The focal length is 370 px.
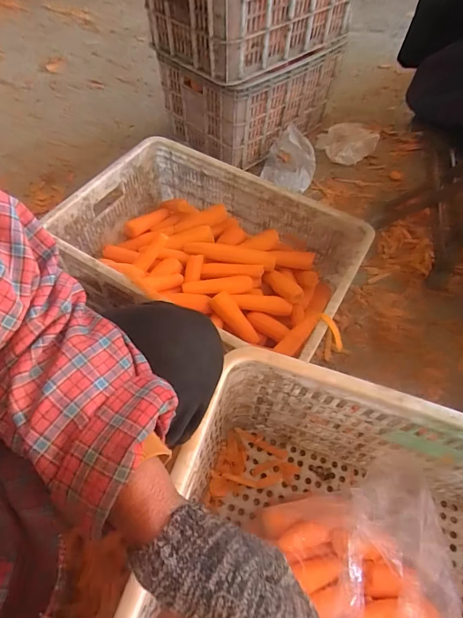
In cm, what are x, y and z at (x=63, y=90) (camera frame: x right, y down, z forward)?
(-58.0, -75.5, 128.2)

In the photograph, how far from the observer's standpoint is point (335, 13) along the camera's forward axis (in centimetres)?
84.7

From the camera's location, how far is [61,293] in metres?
0.29

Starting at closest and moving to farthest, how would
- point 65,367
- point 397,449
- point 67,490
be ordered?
point 67,490
point 65,367
point 397,449

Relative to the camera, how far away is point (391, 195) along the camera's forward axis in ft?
3.32

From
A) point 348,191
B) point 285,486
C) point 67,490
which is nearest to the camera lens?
point 67,490

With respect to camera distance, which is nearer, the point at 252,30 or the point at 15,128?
the point at 252,30

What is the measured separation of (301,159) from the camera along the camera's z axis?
1.04 m

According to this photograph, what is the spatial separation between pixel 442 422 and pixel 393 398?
0.206 feet

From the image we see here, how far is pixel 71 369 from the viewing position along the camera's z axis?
0.26m

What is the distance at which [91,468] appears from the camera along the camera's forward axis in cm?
23.0

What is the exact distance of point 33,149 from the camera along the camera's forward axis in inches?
47.15

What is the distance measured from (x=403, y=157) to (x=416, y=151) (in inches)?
1.78

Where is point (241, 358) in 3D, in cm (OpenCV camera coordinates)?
(1.3, 6.3, 46.9)

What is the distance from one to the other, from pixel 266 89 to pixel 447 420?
0.81m

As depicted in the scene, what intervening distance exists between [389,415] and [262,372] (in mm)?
169

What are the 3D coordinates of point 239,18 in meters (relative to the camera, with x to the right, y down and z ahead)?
(0.014, -0.546, 0.698)

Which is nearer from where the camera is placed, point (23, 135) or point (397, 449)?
point (397, 449)

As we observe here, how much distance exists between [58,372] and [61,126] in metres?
1.23

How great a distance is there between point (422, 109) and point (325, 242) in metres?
0.27

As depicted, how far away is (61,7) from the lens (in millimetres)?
1625

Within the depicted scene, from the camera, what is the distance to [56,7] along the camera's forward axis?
162.5cm

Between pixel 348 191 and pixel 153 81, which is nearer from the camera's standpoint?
pixel 348 191
